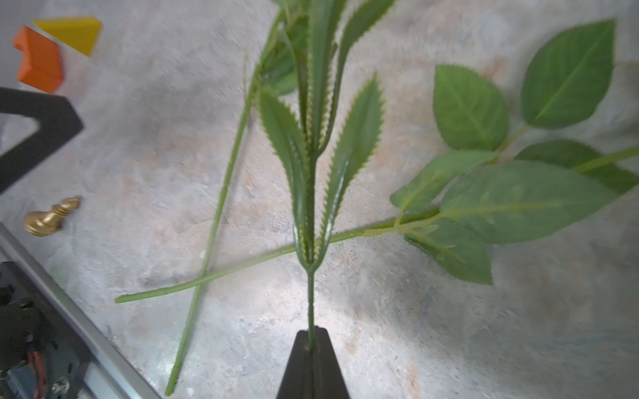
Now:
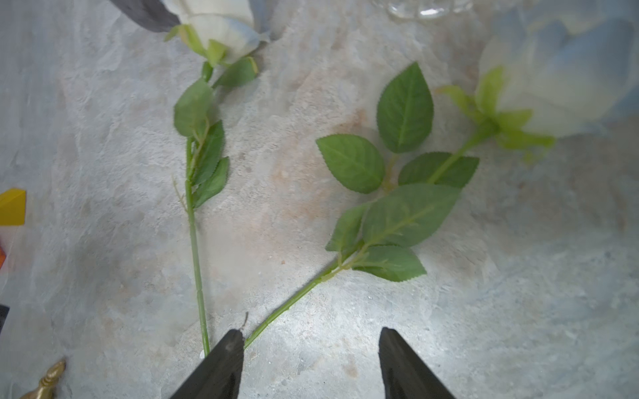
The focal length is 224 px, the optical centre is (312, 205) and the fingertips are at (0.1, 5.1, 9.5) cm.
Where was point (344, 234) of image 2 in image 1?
[420, 191]
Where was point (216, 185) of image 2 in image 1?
[288, 83]
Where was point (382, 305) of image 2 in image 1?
[419, 296]
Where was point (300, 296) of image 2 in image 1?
[328, 242]
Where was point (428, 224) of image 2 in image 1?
[536, 225]
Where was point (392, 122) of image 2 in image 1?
[544, 83]
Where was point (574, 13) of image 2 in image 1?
out of view
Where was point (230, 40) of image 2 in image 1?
out of view
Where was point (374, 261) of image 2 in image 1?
[437, 241]
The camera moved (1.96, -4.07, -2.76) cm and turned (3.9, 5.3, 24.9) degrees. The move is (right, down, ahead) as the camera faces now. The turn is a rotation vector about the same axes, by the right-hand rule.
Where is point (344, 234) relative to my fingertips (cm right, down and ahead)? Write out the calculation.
Match in image 1: (420, 191)
Lens distortion: small
Corrected for the turn = (420, 191) rotated by (-3.9, -5.3, -24.9) degrees = (383, 168)
Parallax in y = 168 - 234 = -66 px
Pixels from centre = 168 - 205 = -37 px
Depth = (focal length * move down - pixels from centre * move ahead) / parallax = (224 * (-4.07) - (-37) * (-2.76)) / (-66) = (-911.68 - 102.12) / (-66) = -1013.8 / (-66) = 15.4 cm
Right of the camera: about 2.2 cm
Down from the camera: about 1.8 cm
Offset = (right, down, depth) - fingertips = (2.2, 1.8, 15.4) - (0.1, 5.1, 9.5) = (2.1, -3.3, 5.9) cm
Is that point where the fingertips would close? no
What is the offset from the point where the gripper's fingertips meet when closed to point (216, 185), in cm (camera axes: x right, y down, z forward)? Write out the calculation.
Match in image 1: (288, 83)
Lens distortion: small, but non-square pixels can throw off triangulation
Estimated depth: about 21.2 cm
Right of the camera = (x - centre x) * depth / focal length = (216 - 312) * 21.2 / 224 = -9.1 cm
Down from the camera = (y - centre y) * depth / focal length = (185 - 205) * 21.2 / 224 = -1.9 cm
Offset = (right, down, depth) - fingertips = (-9.1, -1.9, 21.2) - (0.1, 5.1, 9.5) = (-9.2, -7.0, 11.7) cm
Is that point where the fingertips would close? no
